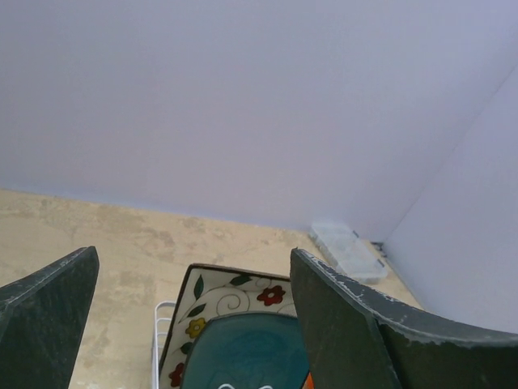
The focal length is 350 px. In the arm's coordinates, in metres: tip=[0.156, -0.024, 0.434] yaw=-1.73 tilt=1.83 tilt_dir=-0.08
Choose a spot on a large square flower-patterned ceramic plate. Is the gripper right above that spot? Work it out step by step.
Large square flower-patterned ceramic plate: at (223, 291)
Going straight down, the gripper lands: below the image
Gap right in the image ≈ 0.107 m
Gap up in the image ≈ 0.219 m
Image right, in the arm's axes = (cos(yaw), sin(yaw)) = (cos(-1.73), sin(-1.73)) = (-0.159, -0.987)
Image up, in the arm's axes = (-sin(yaw), cos(yaw)) = (0.987, -0.159)
Move = gap right * image right + gap up * image up = 0.107 * (-0.159, -0.987) + 0.219 * (0.987, -0.159) = (0.199, -0.140) m
Target = tip + move = (0.156, -0.024) + (0.199, -0.140) = (0.355, -0.164) m
Distance to move = sqrt(0.199^2 + (-0.140)^2) = 0.243 m
Lined up (within 0.02 m)? 0.243 >= 0.02, so no
